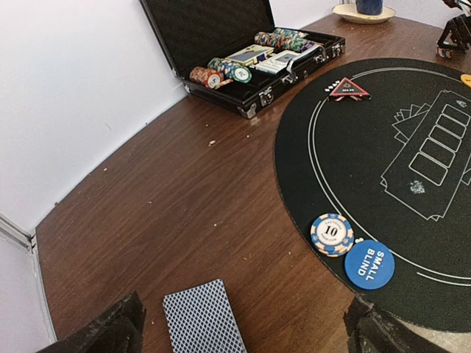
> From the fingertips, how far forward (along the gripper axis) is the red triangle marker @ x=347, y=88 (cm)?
31.9 cm in the pointing direction.
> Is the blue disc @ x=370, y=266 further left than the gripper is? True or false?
False
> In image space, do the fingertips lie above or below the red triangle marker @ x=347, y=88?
The fingertips appear below the red triangle marker @ x=347, y=88 in the image.
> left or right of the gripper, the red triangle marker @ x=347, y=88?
Pretty sure it's right.
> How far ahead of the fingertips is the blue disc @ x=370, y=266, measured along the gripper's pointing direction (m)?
Approximately 0.086 m.
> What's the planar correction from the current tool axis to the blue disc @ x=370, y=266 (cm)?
Shift 11.5 cm to the right and 6.2 cm down.
